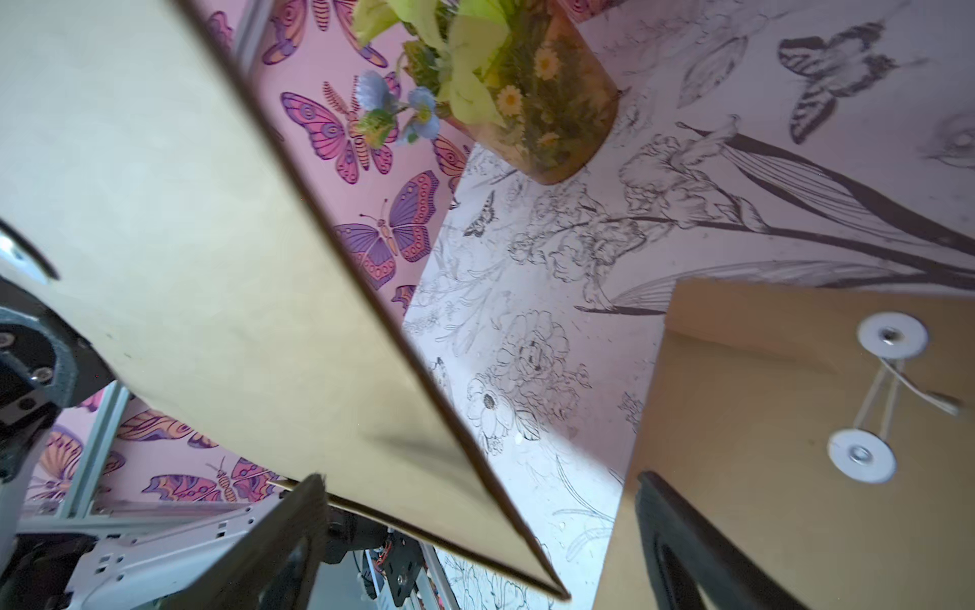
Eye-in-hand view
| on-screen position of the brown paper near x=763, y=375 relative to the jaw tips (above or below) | Above |
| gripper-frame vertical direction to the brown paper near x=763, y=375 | Down |
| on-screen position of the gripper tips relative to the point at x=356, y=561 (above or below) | Above |
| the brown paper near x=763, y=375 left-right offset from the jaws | Right: 18.9 cm |
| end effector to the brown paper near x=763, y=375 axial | 12.3 cm |
